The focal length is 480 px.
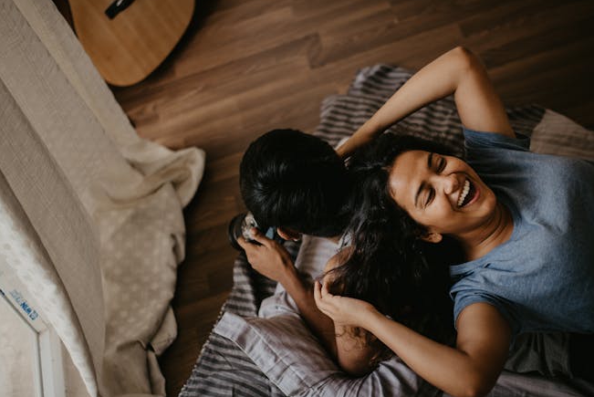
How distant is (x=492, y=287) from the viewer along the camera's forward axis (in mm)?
896

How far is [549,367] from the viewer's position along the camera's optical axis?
3.36ft

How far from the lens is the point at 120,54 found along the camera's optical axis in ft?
5.96

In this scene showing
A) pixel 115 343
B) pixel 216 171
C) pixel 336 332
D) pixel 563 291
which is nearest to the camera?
pixel 563 291

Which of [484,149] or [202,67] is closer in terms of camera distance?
[484,149]

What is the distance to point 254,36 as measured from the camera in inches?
74.2

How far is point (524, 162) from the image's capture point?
0.97 metres

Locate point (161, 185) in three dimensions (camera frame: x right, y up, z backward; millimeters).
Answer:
(-441, 41, -1568)

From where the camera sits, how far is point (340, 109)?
1557 millimetres

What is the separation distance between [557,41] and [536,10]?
15 centimetres

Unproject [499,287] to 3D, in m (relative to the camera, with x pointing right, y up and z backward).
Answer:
(0.38, -0.17, -0.89)

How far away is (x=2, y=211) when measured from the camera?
0.78 metres

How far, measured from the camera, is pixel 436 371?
0.81 meters

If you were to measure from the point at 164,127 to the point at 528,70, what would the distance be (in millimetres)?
1287

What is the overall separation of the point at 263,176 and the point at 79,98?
2.17ft

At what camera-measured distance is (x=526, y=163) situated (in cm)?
97

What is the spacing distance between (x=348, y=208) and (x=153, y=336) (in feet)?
2.44

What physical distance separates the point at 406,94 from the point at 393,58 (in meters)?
0.67

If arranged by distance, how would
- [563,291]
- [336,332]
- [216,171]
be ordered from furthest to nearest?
[216,171]
[336,332]
[563,291]

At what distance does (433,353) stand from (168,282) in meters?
0.87

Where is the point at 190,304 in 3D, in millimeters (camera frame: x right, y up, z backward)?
(-324, -321, -1450)

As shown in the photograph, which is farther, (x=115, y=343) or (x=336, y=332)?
(x=115, y=343)
